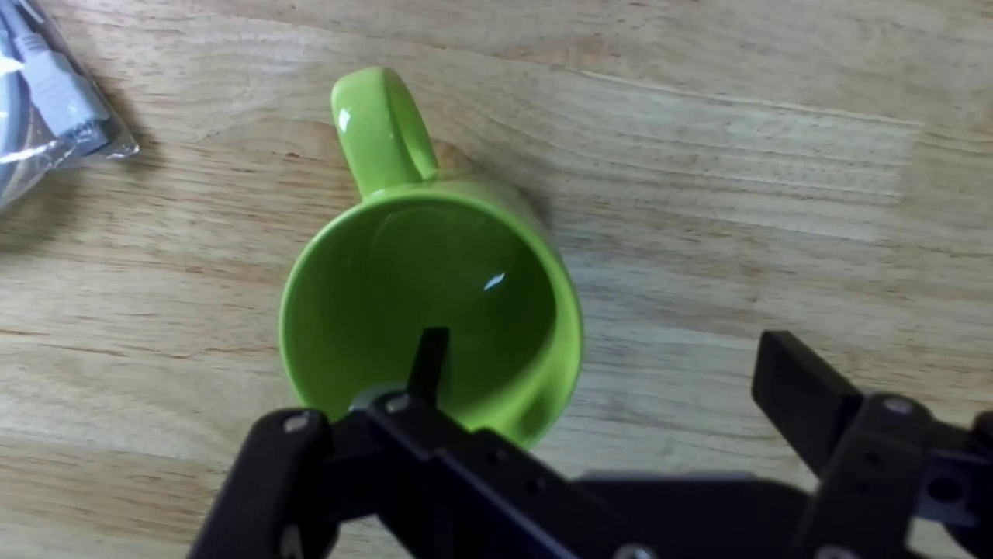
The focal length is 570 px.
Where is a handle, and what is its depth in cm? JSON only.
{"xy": [384, 137], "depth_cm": 16.0}
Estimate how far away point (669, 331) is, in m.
0.259
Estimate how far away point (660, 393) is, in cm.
26.8
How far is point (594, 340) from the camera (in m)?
0.260
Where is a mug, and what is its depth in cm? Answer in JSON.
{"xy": [436, 257], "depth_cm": 24.4}
